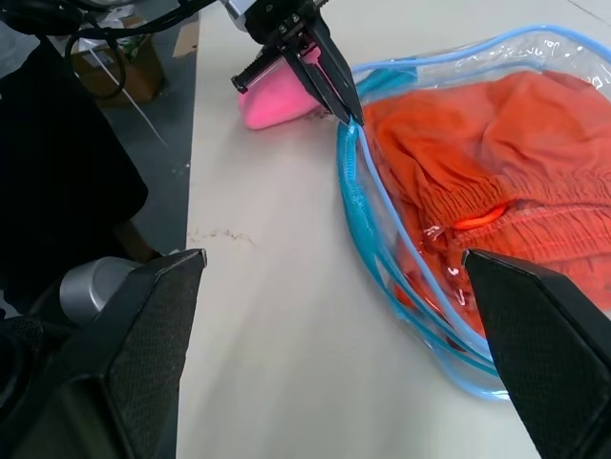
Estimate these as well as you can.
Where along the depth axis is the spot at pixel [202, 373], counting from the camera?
8.4 inches
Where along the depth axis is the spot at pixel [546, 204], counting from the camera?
7.6 inches
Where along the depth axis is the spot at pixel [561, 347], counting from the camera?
2.5 inches
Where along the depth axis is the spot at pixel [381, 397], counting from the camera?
7.3 inches
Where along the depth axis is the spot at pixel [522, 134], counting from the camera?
8.9 inches
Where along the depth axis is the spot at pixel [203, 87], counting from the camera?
16.7 inches
